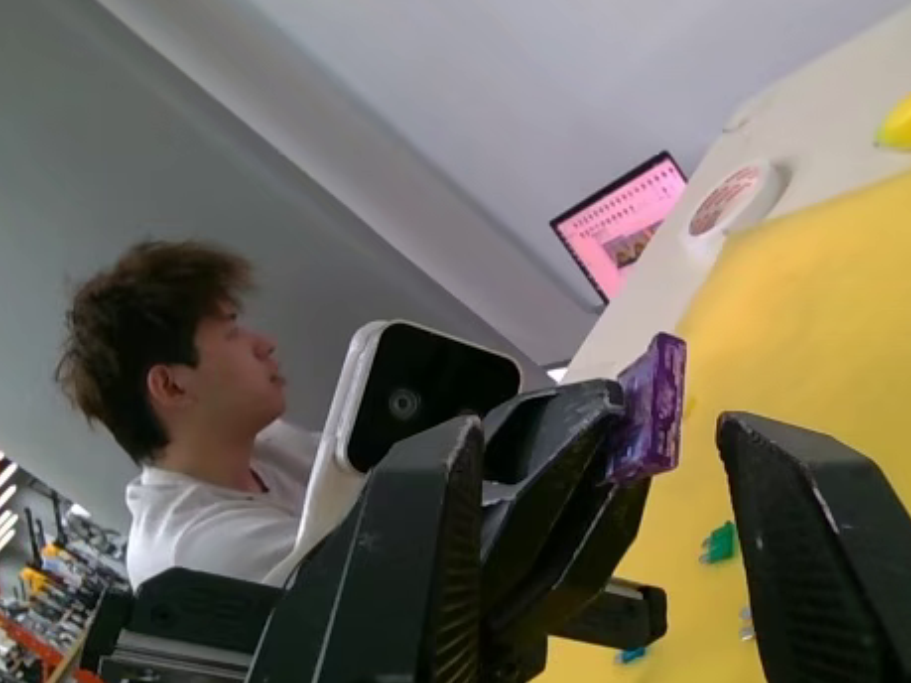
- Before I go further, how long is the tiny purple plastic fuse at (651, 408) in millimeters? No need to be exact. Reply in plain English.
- close to 19 mm
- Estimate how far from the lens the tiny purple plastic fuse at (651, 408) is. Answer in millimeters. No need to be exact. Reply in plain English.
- Maybe 106 mm.
